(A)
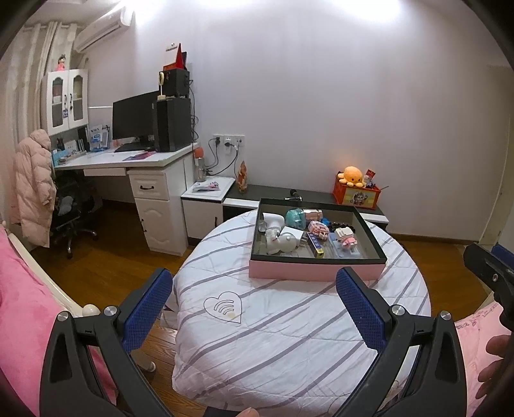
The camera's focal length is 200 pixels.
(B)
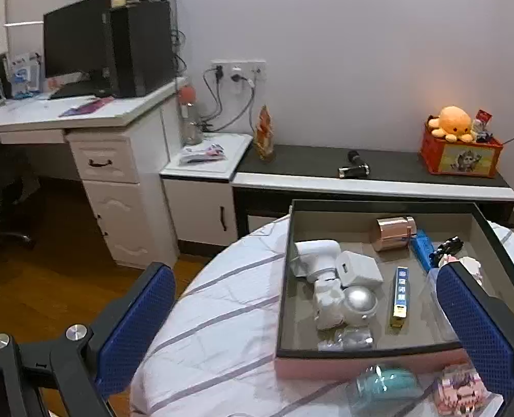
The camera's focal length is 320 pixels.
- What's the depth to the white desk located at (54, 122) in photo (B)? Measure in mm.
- 1005 millimetres
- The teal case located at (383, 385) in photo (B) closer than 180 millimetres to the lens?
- no
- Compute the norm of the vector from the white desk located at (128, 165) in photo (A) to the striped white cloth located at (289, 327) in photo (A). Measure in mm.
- 1243 millimetres
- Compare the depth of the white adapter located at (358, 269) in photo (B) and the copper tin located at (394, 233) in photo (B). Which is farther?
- the copper tin
